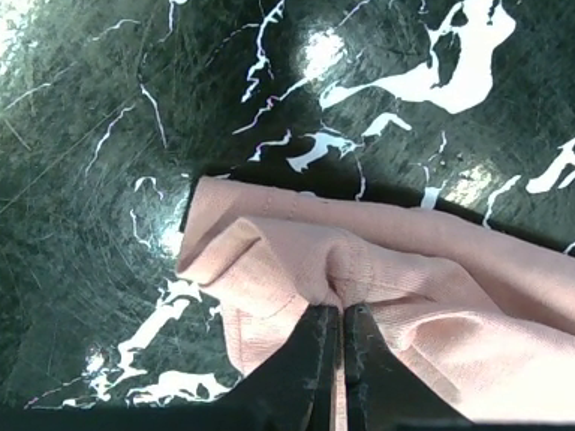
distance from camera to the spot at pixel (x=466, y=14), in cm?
15.3
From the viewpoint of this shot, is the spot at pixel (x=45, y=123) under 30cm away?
Yes.
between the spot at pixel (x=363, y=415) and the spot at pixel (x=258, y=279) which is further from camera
spot at pixel (x=258, y=279)
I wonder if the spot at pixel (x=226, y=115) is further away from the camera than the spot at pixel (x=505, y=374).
No.
